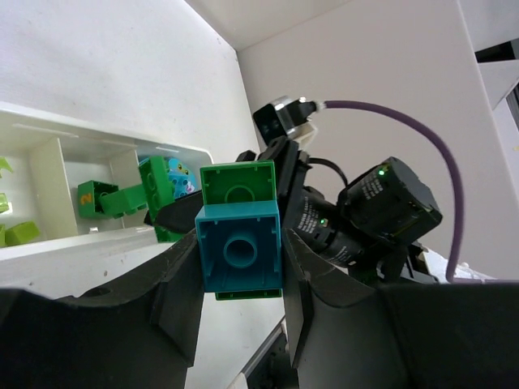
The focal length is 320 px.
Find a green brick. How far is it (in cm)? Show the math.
Location: (238, 181)
Endpoints: (202, 185), (275, 179)
Span in the image = √((275 − 202)² + (185 − 179)²) = 73 px
True span ≈ 3.1 cm
Depth = focal length × true span / span in the image = 320 × 3.1 / 73 = 13.6 cm
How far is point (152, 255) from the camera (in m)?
0.38
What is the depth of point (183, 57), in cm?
57.5
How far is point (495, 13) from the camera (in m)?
1.09
